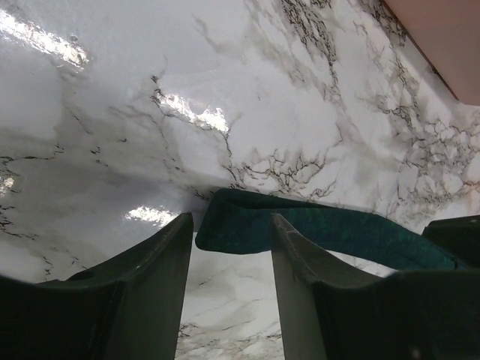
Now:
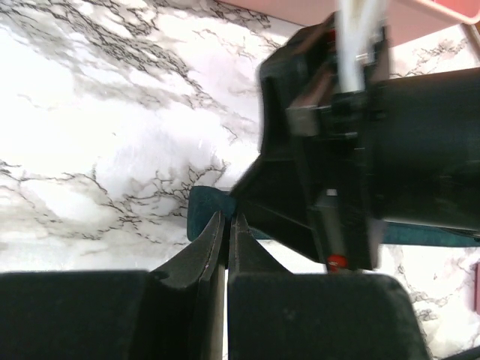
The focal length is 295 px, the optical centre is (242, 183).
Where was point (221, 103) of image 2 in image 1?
[344, 103]
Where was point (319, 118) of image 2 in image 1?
moved
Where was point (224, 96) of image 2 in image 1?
[349, 97]
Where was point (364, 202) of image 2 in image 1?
moved
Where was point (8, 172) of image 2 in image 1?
[158, 101]
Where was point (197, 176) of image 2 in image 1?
[302, 166]
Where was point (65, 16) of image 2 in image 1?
out of view
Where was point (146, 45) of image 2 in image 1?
[316, 19]
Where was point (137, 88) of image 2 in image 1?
[293, 59]
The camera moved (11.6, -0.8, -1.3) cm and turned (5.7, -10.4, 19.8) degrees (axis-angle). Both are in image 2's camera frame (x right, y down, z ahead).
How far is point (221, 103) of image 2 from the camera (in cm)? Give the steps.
In image 1: (344, 103)
Lens distortion: small
Corrected for the turn = (344, 103) rotated by (-5.7, 10.4, -19.8) degrees = (373, 88)
Parallax in x = 373 - 221 = 152 px
Pixels from centre = 373 - 242 = 131 px
Depth = (focal length · move right - pixels from centre · move ahead) / parallax = (295 · 11.6 - 131 · (-1.3)) / 152 = (3422 - (-170.3)) / 152 = 3592.3 / 152 = 23.6 cm
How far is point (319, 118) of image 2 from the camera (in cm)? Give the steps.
In image 1: it moved, so can't triangulate
Depth ≈ 7.6 cm
